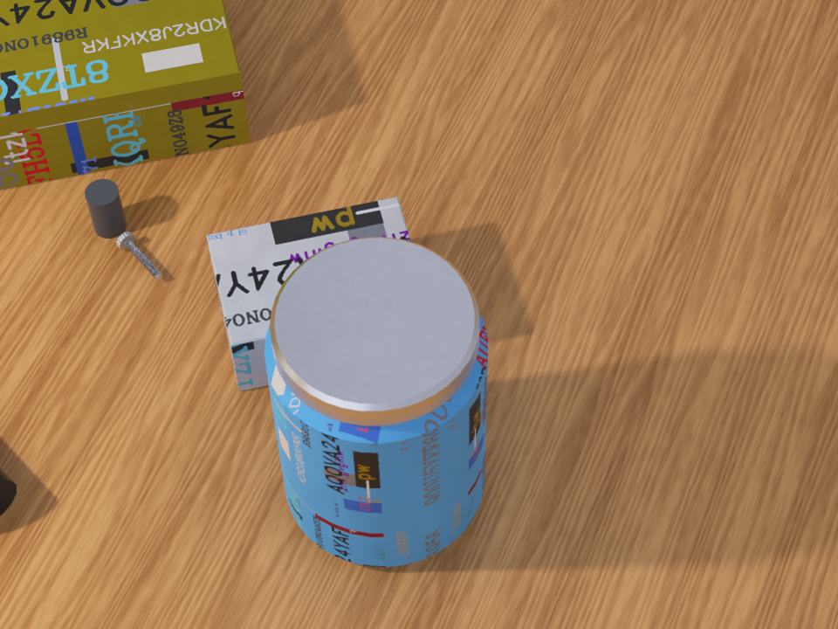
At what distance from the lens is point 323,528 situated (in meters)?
0.792

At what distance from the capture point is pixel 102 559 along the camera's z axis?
0.816 meters

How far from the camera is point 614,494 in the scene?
830 mm

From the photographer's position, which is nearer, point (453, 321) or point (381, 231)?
point (453, 321)

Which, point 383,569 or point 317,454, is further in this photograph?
point 383,569

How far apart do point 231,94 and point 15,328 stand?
15.5 cm

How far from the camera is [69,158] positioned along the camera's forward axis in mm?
925

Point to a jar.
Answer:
(379,399)

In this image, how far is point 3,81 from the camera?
901 mm

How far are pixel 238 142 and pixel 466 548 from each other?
10.06 inches

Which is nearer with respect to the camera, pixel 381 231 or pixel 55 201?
pixel 381 231

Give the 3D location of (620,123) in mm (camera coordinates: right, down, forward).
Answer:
(103, -98, 951)

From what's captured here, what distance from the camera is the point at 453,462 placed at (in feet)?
2.473

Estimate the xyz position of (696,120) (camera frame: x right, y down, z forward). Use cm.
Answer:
(14.2, -9.9, 95.1)

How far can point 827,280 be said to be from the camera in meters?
0.894

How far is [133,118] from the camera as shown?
0.912m

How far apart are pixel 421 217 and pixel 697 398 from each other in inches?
6.54

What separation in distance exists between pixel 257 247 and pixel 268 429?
0.084 metres
